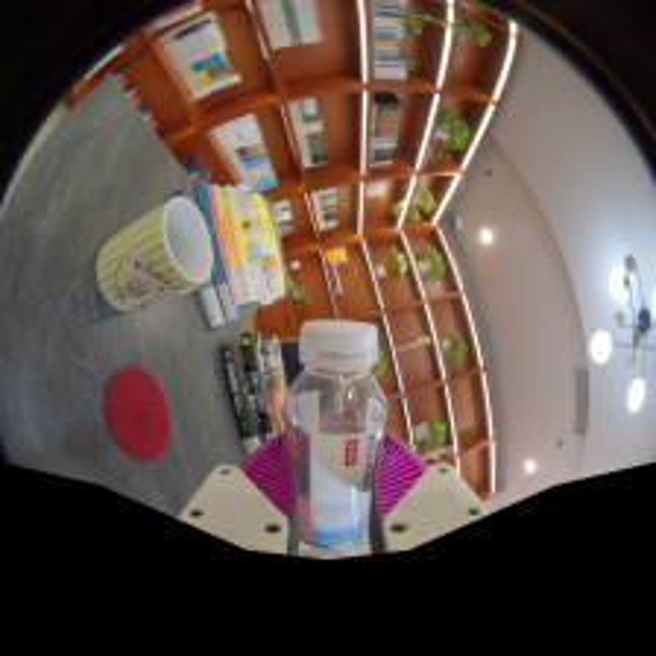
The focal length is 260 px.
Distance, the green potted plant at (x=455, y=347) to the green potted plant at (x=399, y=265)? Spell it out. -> Thirty-seven inches
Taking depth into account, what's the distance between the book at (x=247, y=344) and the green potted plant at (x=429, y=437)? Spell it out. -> Eighty-six inches
